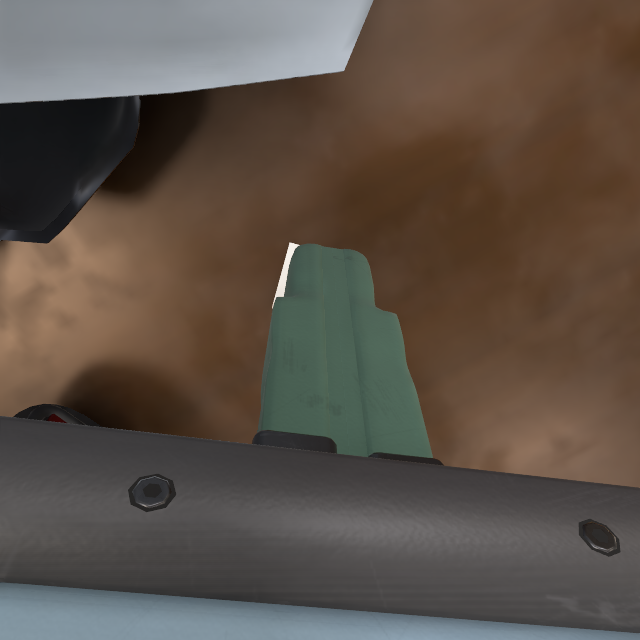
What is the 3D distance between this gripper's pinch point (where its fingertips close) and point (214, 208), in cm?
4.4

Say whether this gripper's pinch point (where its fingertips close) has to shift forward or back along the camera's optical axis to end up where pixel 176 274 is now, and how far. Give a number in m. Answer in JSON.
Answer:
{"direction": "forward", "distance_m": 0.022}

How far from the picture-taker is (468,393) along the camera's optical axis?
0.19 meters

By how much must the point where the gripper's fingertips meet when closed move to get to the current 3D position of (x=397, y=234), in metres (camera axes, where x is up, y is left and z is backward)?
(0.016, -0.023, -0.024)

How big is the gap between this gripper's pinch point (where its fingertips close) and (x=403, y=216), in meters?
0.04

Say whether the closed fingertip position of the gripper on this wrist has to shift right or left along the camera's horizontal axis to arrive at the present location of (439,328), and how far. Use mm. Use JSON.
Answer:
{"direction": "right", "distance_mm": 39}

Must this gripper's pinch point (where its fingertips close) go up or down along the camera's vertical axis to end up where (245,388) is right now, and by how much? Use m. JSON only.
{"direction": "down", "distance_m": 0.034}

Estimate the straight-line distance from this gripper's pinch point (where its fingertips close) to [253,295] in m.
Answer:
0.04

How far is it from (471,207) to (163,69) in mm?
108

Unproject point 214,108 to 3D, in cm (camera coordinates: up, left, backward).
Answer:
(6.2, 3.1, -16.1)

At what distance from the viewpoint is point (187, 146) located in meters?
0.16

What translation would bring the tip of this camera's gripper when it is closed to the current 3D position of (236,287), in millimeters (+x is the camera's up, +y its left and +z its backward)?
(-1, 28, -25)

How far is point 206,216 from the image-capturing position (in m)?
0.17

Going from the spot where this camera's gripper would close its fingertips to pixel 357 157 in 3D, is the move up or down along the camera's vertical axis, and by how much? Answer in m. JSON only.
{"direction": "up", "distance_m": 0.038}

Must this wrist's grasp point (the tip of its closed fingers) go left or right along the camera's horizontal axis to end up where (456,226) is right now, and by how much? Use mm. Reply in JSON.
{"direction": "right", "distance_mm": 42}

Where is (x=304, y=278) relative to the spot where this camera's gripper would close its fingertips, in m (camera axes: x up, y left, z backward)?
(-0.002, 0.005, 0.023)

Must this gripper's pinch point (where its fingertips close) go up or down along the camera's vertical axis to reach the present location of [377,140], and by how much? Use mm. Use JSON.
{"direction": "up", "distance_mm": 43}

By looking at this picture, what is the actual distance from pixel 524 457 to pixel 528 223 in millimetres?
85

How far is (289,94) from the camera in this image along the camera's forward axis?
162mm

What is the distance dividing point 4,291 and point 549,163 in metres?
0.17
